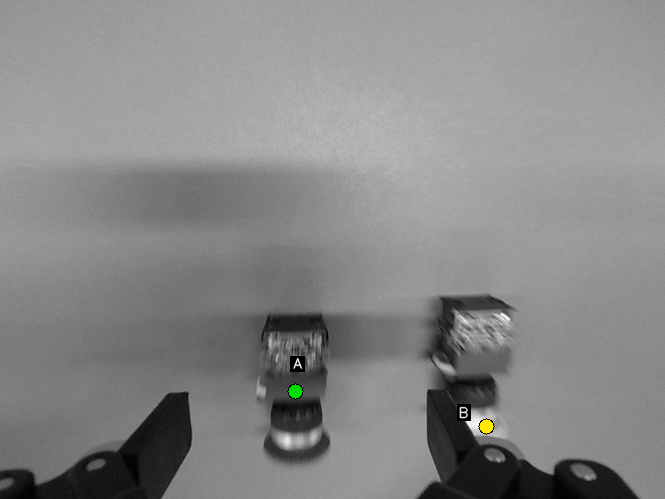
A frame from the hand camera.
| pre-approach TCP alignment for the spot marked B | right 9.6 centimetres, down 4.5 centimetres |
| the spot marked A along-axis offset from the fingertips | 4.4 centimetres |
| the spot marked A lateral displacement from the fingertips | left 0.9 centimetres |
